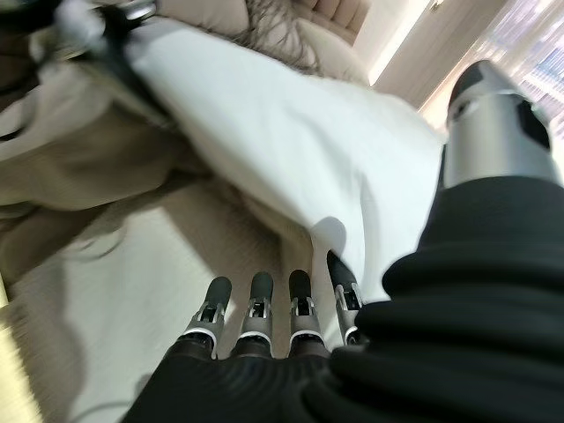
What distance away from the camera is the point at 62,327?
28.3cm

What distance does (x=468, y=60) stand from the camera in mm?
2241

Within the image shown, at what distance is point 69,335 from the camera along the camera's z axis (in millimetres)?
280

